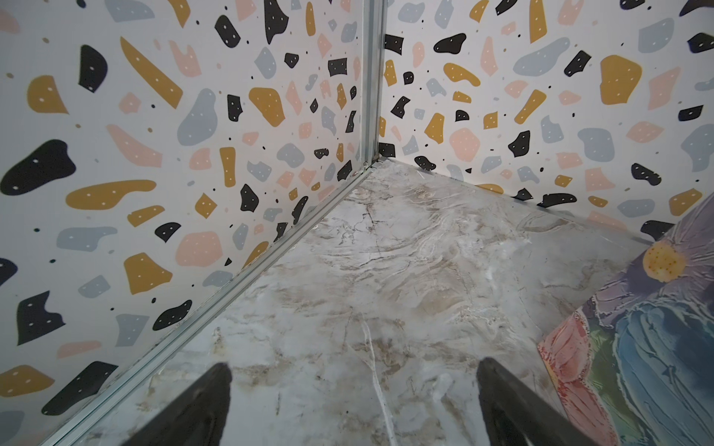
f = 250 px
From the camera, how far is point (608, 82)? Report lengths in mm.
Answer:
approx. 345 mm
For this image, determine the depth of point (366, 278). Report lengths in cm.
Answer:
approx. 34.0 cm
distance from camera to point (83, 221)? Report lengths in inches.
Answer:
approx. 9.1 in
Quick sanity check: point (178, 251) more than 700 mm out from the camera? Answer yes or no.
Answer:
no
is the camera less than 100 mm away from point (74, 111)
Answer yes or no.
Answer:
no
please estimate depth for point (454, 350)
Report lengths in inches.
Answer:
approx. 10.7 in
